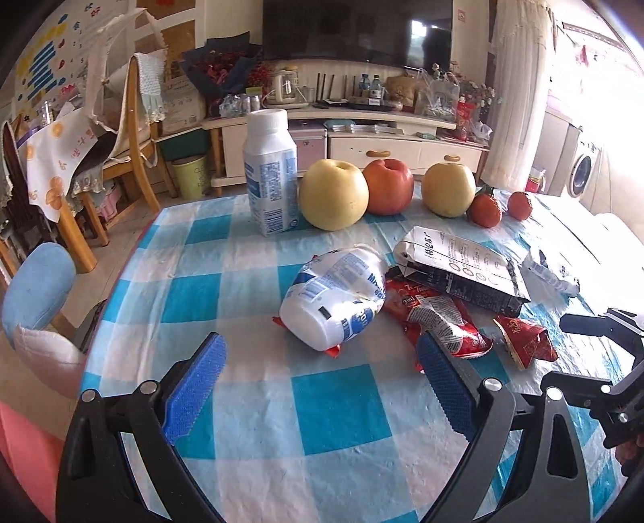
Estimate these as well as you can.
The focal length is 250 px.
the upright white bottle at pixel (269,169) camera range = 22.1 cm
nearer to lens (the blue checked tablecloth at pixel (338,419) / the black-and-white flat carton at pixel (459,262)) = the blue checked tablecloth
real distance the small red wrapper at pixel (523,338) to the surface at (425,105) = 153.4 cm
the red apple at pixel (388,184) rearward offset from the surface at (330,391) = 12.6 cm
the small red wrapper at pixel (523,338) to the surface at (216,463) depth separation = 4.0 cm
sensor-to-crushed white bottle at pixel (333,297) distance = 15.0 cm
